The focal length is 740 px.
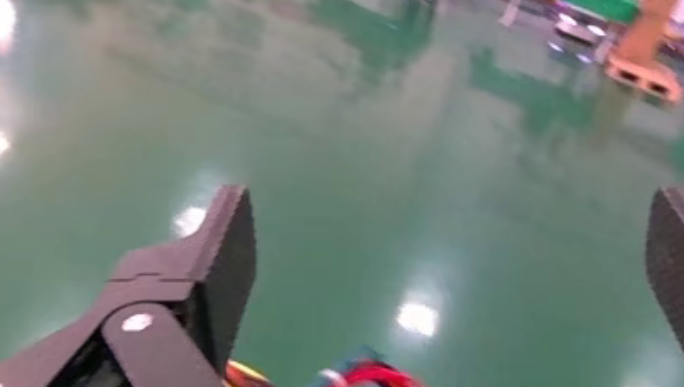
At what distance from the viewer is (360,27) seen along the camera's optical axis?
4494mm

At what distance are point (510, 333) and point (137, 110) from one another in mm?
1521

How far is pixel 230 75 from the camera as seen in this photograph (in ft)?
10.59

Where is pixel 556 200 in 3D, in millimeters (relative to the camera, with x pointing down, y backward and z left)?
(29, -3144, -937)

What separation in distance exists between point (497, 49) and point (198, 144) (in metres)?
3.22

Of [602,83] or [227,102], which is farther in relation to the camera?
[602,83]

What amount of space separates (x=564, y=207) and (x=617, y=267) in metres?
0.43

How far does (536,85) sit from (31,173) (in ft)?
11.22

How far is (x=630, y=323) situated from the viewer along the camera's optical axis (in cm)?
241.9

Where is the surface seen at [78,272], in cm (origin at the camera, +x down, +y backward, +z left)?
(19.8, -190.8, 65.4)

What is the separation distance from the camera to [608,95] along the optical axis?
5172 millimetres

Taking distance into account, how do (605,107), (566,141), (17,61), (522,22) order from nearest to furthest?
1. (17,61)
2. (566,141)
3. (605,107)
4. (522,22)

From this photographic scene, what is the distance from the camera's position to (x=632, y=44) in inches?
235.10

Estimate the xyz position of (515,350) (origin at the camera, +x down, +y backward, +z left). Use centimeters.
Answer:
(45.7, -212.2, -51.0)

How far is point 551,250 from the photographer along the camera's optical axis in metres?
2.70

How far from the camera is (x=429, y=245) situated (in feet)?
8.15

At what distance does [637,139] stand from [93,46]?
10.392ft

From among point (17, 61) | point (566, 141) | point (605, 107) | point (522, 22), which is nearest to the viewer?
point (17, 61)

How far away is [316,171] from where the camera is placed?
8.881ft

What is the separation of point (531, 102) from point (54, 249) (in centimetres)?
313.3

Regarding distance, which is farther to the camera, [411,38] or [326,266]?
[411,38]

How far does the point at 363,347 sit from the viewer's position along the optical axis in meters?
1.95

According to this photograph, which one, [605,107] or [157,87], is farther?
[605,107]
